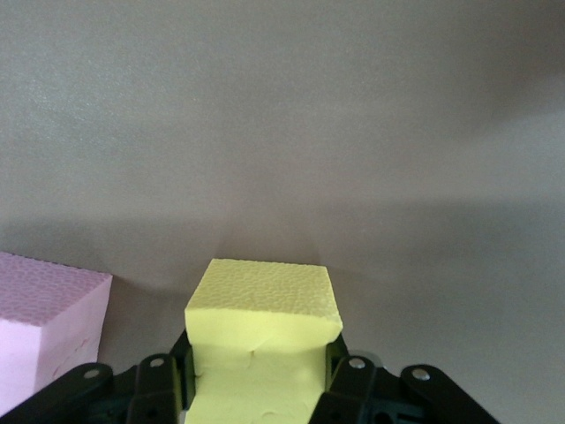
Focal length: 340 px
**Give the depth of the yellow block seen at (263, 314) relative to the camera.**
0.128 m

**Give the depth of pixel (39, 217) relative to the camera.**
0.172 m

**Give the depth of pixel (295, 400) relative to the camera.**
0.136 m

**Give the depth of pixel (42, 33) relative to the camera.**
0.159 m

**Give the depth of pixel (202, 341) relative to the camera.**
0.129 m

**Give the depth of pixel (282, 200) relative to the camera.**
0.177 m

